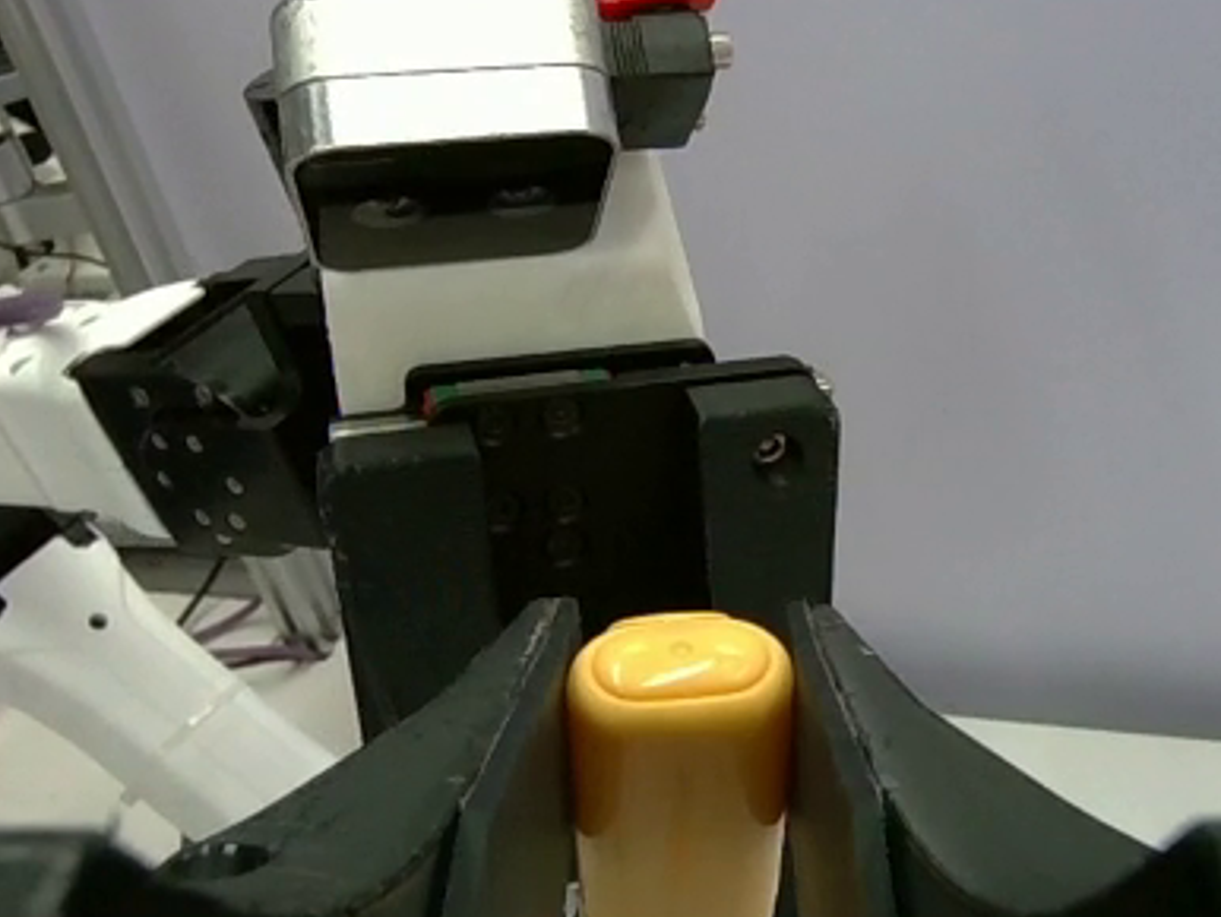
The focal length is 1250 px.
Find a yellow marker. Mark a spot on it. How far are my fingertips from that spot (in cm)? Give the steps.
Where the fingertips would meet: at (679, 628), depth ≈ 14.9 cm
Yellow marker: at (678, 697), depth ≈ 11.8 cm
Ahead = object depth - fingertip depth = 11.8 - 14.9 = -3.1 cm
Right of the fingertips ≈ 0.0 cm
Down from the fingertips ≈ 0.2 cm
Total distance = √(ahead² + right² + down²) = √((-3.1)² + 0.0² + 0.2²) = 3.1 cm
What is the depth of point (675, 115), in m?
0.17
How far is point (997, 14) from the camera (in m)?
0.50
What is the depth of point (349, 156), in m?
0.15
